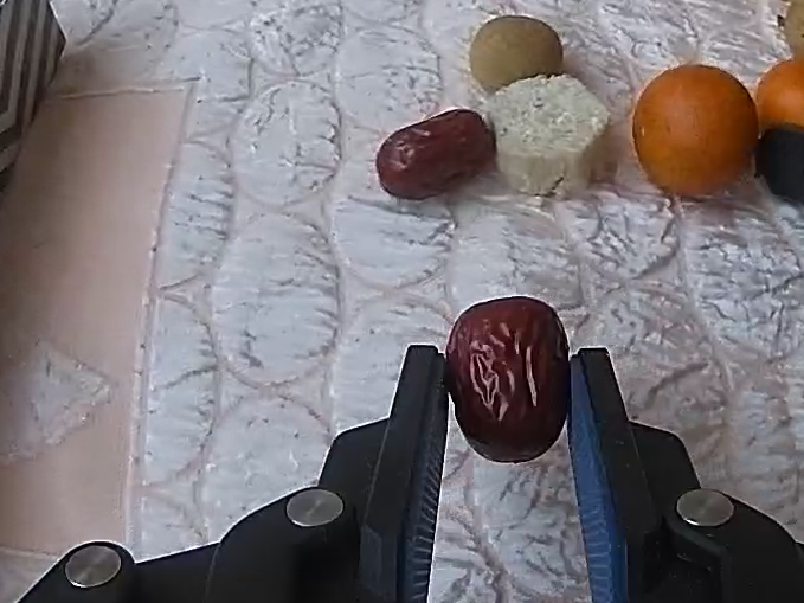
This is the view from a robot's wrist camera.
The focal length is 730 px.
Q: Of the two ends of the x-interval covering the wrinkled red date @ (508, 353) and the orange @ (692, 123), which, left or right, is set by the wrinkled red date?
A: left
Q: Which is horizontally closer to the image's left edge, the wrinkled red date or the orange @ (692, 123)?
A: the wrinkled red date
